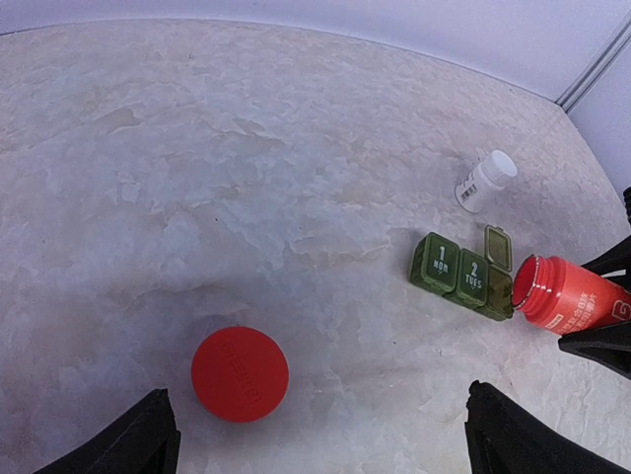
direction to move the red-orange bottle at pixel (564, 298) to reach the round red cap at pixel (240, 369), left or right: left
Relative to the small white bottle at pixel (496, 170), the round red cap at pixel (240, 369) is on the left in the image.
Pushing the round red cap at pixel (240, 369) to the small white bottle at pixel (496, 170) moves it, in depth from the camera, farther
